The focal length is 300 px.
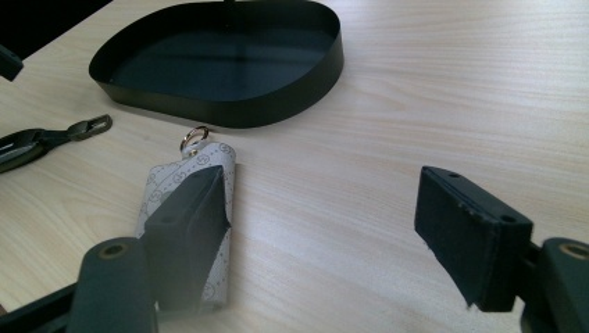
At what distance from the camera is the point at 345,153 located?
207 millimetres

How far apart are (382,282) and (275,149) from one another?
0.12 metres

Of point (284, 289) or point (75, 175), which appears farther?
point (75, 175)

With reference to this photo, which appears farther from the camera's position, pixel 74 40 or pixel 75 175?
pixel 74 40

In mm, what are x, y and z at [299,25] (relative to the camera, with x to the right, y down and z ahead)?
(6, -149, 318)

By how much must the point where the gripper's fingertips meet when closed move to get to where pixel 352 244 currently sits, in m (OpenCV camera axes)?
(0.023, 0.037, 0.055)

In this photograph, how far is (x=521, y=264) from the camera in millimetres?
66

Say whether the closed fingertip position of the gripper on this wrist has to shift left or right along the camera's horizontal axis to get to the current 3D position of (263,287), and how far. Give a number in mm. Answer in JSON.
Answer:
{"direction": "left", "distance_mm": 26}

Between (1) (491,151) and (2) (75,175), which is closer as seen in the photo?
(1) (491,151)

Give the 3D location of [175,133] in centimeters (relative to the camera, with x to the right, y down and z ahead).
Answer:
(-10.5, -2.9, 26.6)

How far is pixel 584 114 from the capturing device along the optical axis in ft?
0.59

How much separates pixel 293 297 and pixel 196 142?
148 millimetres

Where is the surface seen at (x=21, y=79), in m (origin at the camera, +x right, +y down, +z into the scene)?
(-0.399, -0.127, 0.439)

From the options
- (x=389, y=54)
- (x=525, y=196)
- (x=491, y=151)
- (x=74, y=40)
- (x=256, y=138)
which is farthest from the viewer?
(x=74, y=40)

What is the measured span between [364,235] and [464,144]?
0.09 m

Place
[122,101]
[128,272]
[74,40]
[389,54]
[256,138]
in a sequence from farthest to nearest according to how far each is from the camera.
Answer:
[74,40] → [122,101] → [389,54] → [256,138] → [128,272]

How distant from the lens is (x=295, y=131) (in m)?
0.23

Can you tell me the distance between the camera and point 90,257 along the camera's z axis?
60 millimetres

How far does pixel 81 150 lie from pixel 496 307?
0.34m

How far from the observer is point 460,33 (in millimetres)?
257

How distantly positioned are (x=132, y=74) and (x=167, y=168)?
0.21 meters

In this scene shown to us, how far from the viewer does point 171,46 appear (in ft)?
1.23

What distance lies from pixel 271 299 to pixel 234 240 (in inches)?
1.74

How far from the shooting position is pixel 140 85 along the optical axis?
13.22 inches

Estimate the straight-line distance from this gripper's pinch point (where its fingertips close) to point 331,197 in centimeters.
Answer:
7.9

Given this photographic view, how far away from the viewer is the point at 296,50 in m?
0.30

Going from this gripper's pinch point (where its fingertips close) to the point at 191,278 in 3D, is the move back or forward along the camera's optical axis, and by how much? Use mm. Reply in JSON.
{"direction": "back", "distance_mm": 40}
